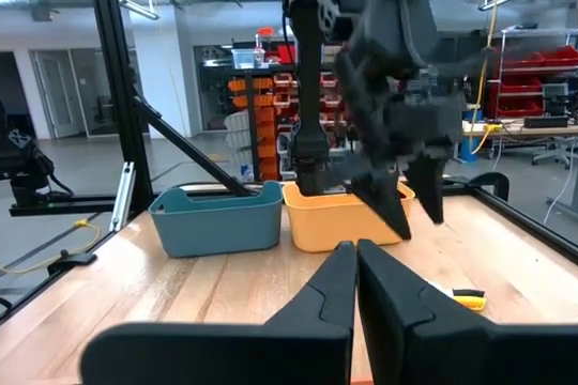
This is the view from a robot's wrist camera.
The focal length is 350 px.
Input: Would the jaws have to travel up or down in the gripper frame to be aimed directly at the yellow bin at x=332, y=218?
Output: Down.
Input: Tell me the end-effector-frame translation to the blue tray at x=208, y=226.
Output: Left 6.9 inches, down 6.7 inches and forward 14.6 inches.
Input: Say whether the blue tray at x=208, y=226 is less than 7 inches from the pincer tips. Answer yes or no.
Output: No.
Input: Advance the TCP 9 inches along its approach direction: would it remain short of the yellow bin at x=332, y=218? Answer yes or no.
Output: Yes.
